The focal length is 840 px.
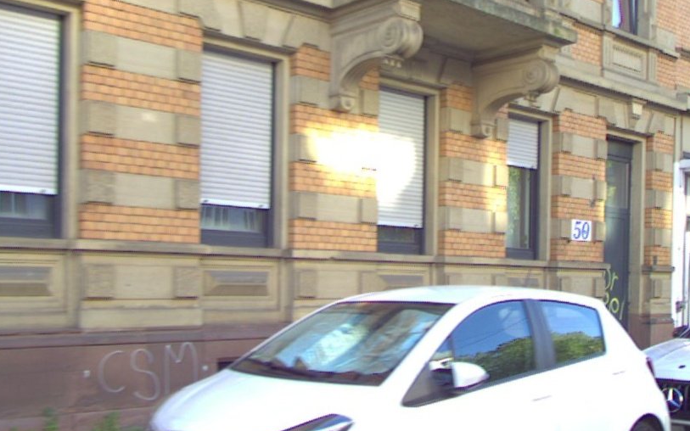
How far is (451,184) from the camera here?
10.9 metres

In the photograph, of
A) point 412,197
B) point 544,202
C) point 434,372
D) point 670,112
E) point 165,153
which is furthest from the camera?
point 670,112

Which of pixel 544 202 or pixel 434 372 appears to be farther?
pixel 544 202

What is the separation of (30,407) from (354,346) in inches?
153

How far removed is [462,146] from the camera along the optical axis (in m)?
11.1

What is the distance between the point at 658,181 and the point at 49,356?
10.7m

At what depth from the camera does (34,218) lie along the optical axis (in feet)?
25.1

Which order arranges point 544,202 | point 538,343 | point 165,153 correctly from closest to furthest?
point 538,343, point 165,153, point 544,202

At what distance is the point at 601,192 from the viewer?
13143 mm

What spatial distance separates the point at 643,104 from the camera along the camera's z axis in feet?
45.5

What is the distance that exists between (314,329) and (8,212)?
3949 millimetres

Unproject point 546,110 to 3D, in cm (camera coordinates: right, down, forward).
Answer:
(292, -145, 1257)

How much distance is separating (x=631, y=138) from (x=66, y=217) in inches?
390

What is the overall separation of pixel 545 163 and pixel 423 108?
2.59 meters

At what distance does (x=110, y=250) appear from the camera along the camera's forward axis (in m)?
7.73

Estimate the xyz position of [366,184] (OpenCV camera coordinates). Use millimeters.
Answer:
(242, -339, 9928)

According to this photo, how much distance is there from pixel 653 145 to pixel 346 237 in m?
7.06

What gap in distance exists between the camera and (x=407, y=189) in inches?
426

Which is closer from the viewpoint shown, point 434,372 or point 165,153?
point 434,372

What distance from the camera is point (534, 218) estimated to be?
1264 centimetres

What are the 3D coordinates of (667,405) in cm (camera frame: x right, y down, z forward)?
(227, 130, 597)

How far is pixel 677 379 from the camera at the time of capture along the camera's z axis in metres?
7.19
